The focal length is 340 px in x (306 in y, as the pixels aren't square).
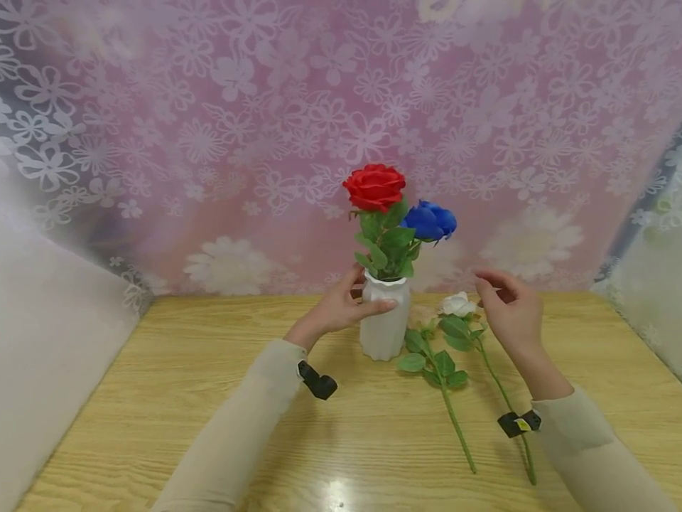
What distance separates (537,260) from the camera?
705 millimetres

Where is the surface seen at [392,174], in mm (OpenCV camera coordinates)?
(69, -121, 458)

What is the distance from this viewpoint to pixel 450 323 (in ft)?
2.186

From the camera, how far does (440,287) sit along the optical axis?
744 millimetres

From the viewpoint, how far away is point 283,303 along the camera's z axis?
76.3 cm

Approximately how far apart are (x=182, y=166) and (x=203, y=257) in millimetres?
243

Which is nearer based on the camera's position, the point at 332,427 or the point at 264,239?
the point at 332,427

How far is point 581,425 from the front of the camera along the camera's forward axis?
1.171 feet

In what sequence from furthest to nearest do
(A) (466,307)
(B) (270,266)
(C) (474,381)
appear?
1. (B) (270,266)
2. (A) (466,307)
3. (C) (474,381)

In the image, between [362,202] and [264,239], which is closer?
[362,202]

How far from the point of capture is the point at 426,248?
0.746 metres

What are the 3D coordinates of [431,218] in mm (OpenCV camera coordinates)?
(122, -56, 457)

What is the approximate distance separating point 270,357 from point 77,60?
0.481 metres

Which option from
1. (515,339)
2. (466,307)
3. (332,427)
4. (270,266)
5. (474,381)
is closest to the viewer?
(515,339)

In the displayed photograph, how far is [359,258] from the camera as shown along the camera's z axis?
51.0 centimetres

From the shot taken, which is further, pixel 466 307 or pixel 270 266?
pixel 270 266

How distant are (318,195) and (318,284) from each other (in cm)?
25.7

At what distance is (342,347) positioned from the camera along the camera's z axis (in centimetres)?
62.4

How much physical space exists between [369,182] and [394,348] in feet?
1.089

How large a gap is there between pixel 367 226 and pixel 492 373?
0.361 m

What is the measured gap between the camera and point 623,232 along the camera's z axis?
659mm

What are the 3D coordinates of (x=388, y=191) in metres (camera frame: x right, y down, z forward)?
(0.060, -0.090, 0.428)

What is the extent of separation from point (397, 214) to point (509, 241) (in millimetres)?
315
